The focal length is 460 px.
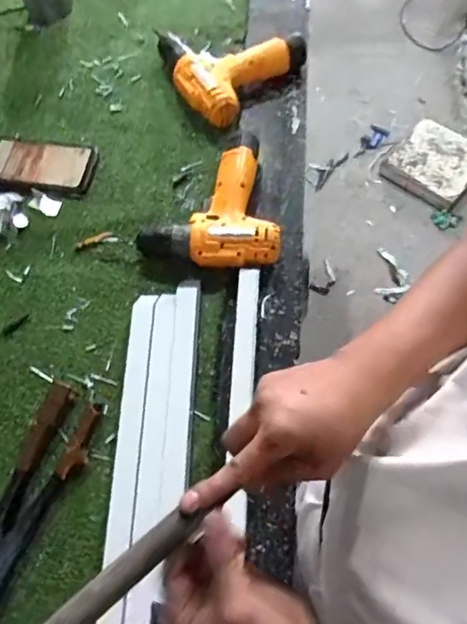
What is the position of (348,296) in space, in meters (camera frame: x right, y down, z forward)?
(0.386, -0.050, 1.553)

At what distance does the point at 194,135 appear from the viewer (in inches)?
28.04

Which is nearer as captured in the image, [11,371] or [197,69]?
[11,371]

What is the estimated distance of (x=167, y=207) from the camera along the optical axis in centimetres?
66.9

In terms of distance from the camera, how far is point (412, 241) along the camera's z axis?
1.629 metres

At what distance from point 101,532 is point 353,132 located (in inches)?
69.84

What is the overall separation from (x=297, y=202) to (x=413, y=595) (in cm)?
52.7

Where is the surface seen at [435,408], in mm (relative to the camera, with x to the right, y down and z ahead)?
(132, 64, 298)

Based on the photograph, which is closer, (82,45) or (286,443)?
(286,443)

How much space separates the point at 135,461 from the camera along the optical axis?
1.638 ft

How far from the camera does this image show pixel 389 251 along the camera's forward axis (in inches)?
63.55

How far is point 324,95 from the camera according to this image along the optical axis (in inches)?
75.93

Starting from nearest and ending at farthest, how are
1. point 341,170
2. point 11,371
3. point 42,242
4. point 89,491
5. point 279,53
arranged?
point 89,491 < point 11,371 < point 42,242 < point 279,53 < point 341,170

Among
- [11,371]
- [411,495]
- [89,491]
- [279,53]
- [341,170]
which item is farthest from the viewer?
[341,170]

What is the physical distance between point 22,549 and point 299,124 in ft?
2.196

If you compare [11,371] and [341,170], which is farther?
[341,170]

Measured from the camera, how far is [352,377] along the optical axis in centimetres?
32.5

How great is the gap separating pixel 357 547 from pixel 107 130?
2.166 ft

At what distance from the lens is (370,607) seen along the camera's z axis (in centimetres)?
29.3

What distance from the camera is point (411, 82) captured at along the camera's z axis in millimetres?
1919

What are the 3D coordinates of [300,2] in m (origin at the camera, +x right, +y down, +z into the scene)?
(0.112, -0.515, 0.803)

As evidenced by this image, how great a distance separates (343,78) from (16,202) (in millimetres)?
1739

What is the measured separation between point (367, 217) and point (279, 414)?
4.906 feet
